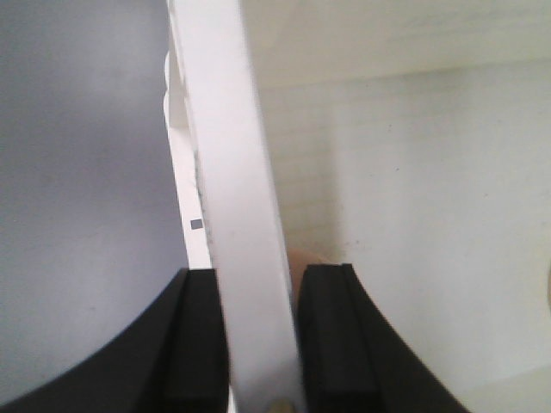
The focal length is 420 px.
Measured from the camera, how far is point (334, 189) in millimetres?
330

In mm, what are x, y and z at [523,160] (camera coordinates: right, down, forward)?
(222, -24, 365)

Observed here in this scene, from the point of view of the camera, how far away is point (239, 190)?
0.09m

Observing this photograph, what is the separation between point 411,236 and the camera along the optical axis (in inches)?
13.31

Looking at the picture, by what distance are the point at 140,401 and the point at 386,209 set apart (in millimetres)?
298

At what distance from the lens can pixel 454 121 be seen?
35.6 centimetres

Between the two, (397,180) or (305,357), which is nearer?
(305,357)

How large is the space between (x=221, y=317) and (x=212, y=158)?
3.4 cm

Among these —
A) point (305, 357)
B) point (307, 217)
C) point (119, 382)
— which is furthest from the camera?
point (307, 217)

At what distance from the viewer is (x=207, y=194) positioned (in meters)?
0.09

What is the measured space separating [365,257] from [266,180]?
0.26m

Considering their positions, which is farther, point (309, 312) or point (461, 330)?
point (461, 330)

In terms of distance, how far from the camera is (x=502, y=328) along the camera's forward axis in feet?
1.13

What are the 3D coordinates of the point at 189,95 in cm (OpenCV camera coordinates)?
(-1.6, -2.0, 9.2)

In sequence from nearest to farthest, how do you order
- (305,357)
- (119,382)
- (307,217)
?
(119,382) < (305,357) < (307,217)

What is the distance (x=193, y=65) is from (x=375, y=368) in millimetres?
70

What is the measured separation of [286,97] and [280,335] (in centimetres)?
26.0

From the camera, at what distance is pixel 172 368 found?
7.7 centimetres

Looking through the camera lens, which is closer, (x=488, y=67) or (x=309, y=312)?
(x=309, y=312)

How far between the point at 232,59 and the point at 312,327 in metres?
0.06

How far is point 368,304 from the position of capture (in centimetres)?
9.3

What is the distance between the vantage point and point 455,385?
1.096 ft

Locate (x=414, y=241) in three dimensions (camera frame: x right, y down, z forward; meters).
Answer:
(0.119, 0.042, 0.338)
